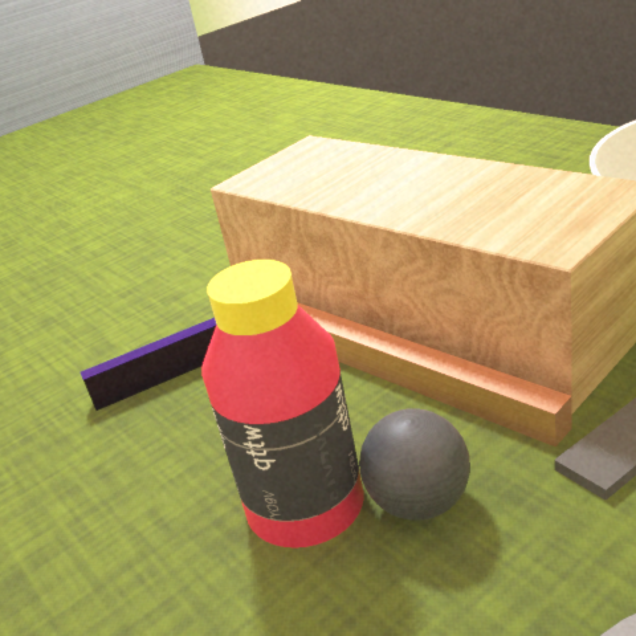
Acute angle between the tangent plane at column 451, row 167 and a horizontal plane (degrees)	0
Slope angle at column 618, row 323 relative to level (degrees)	90
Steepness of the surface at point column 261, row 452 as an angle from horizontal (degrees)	90
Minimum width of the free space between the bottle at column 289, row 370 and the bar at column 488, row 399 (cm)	5.8
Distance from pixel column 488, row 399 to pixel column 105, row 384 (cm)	19.6
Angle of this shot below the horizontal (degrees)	32
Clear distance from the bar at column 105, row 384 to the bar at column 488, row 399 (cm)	2.4
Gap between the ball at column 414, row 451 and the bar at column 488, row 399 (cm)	3.6
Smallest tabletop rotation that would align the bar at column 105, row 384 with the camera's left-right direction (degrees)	27
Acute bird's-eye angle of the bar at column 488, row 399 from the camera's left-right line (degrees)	43
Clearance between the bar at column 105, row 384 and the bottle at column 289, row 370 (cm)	10.0
